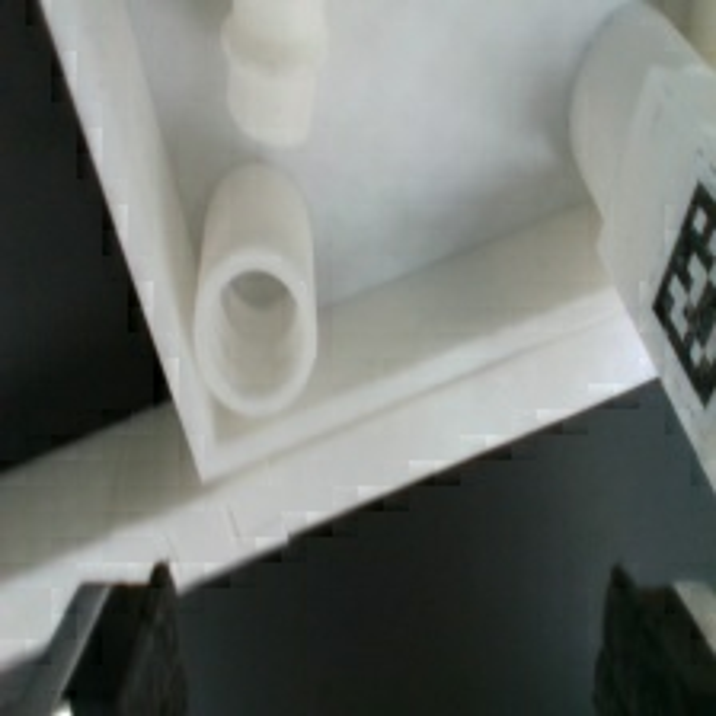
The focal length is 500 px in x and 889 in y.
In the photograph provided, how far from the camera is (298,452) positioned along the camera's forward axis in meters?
0.156

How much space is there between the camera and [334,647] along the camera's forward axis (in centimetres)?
24.7

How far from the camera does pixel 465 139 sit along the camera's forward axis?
6.04 inches

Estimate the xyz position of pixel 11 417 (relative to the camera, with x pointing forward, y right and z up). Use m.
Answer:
(0.172, -0.119, -0.012)

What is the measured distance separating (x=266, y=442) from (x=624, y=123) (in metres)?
0.111

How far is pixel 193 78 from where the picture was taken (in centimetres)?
13.7

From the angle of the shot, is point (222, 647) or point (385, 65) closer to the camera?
point (385, 65)

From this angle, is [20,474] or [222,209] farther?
[20,474]

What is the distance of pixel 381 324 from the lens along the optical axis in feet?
0.533

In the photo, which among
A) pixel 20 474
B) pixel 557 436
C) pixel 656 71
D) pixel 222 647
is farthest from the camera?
pixel 222 647

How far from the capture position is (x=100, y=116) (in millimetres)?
114

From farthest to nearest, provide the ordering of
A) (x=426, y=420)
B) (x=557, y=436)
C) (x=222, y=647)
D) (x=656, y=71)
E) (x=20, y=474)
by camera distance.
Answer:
(x=222, y=647)
(x=557, y=436)
(x=20, y=474)
(x=426, y=420)
(x=656, y=71)

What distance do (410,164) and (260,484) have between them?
0.073 m

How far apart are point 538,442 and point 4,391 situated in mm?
199

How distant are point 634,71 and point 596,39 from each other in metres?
0.016

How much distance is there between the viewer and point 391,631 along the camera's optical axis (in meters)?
0.248

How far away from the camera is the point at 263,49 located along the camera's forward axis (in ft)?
0.413

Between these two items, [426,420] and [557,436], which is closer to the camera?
[426,420]

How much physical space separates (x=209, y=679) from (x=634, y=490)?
20.6 cm

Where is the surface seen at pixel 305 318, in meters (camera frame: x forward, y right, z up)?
(0.139, -0.016, 0.005)

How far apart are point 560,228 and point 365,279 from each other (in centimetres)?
6.4

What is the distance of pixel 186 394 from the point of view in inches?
5.55

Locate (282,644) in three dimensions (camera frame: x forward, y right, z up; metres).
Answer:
(0.241, -0.038, -0.078)
